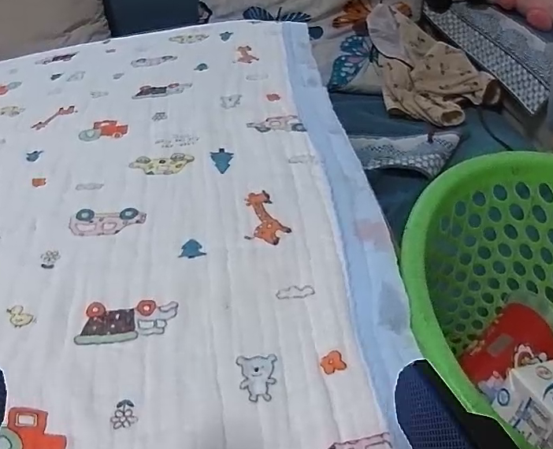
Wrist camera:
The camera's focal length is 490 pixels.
Please tell me the depth of the point at (358, 61) as seen from the camera. (Unit: cm) 108.5 centimetres
Could you estimate how far the point at (252, 97) is from the camera (cm)? 44.1 centimetres
The point at (131, 38) farther than the point at (116, 124) by (cm)? 17.8 centimetres
Is the point at (280, 278) nearer to the camera than the point at (99, 31), or the other way round? the point at (280, 278)
If I drew a straight line from the point at (131, 38) to the point at (116, 124), how long would it be (cm)? 24.2 centimetres
Please report the distance between the lens and the point at (154, 102). (Unit: cm) 44.0 centimetres
Using depth, how far is the point at (358, 61) from the point at (154, 102) (cm)? 76.4 centimetres
